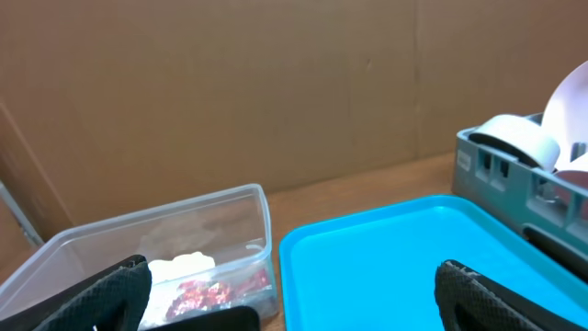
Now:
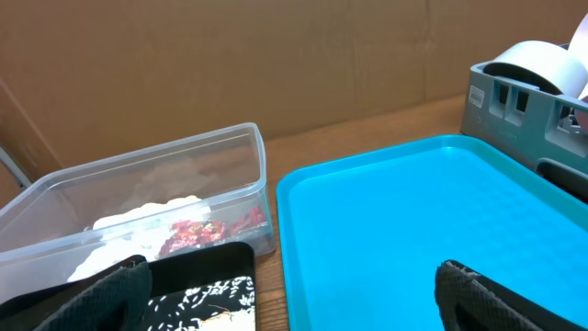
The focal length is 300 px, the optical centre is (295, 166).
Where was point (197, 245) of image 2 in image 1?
[204, 307]
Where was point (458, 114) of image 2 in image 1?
[449, 173]
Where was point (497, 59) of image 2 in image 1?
[480, 129]
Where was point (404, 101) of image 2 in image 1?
[398, 158]
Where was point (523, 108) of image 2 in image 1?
[505, 175]
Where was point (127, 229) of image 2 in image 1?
hidden
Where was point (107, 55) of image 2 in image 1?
[123, 115]
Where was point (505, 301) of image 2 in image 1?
on the gripper
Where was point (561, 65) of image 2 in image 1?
[536, 141]
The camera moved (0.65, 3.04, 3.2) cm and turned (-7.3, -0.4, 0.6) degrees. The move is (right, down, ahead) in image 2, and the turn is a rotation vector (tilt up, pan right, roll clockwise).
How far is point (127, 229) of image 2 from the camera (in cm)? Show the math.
Match in image 1: hidden, so can't triangulate
Estimated depth ≈ 27.7 cm
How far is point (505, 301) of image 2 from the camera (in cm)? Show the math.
Match in image 1: it moves with the camera, so can't triangulate
Estimated depth ≈ 6.7 cm
